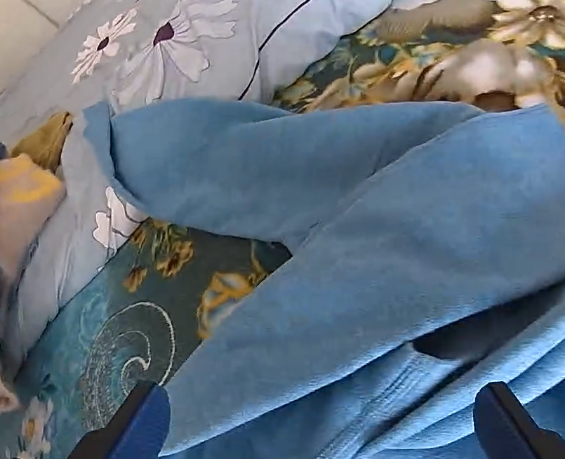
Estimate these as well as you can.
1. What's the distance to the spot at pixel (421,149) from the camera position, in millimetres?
around 187 millimetres
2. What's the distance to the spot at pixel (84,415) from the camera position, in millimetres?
around 333 millimetres
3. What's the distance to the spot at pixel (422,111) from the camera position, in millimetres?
around 217 millimetres
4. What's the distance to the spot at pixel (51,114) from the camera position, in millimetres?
around 650 millimetres
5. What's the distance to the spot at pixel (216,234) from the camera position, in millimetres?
around 319 millimetres
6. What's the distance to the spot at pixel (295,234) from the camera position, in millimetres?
around 259 millimetres
